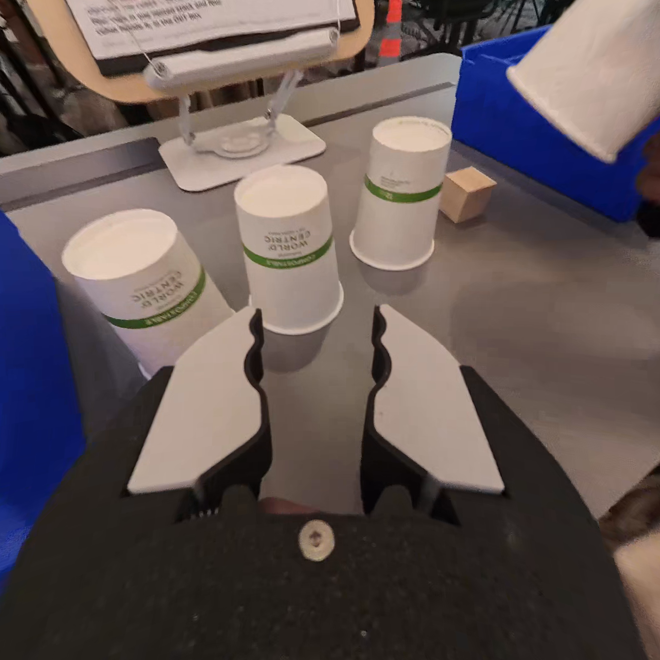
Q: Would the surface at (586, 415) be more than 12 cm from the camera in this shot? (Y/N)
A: Y
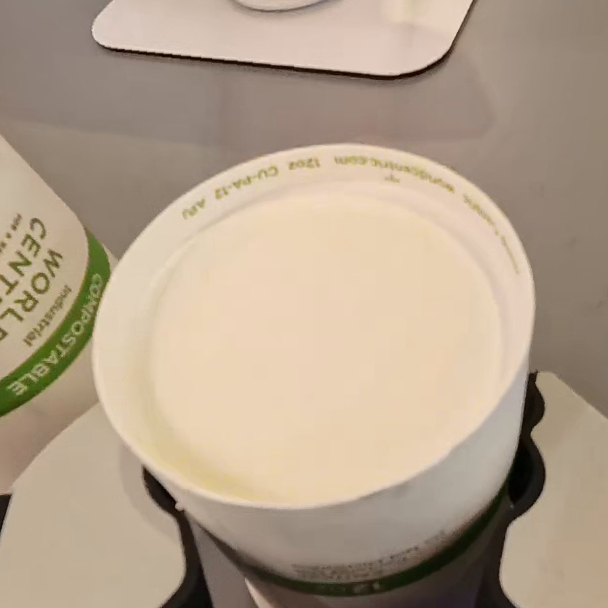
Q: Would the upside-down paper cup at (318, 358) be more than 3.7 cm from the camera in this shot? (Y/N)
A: Y
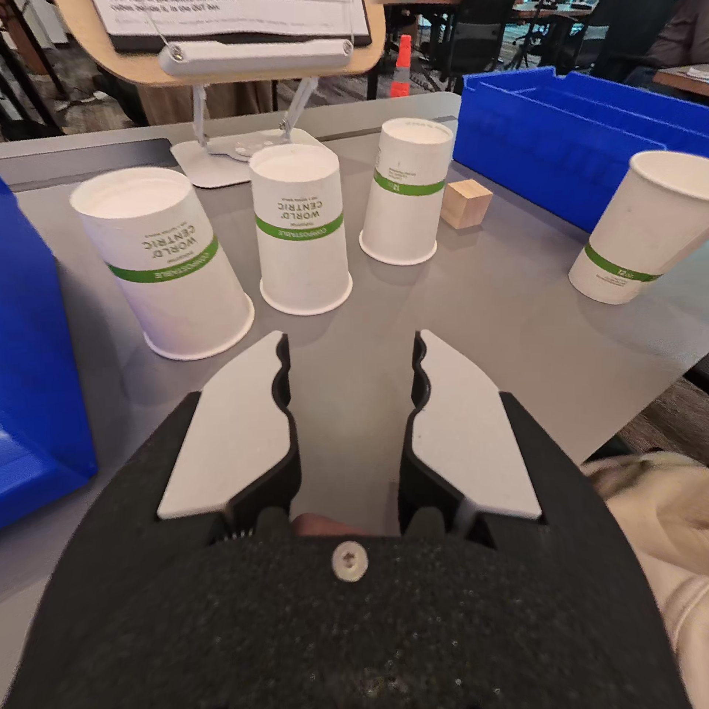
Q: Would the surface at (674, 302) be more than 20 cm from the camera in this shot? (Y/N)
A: Y
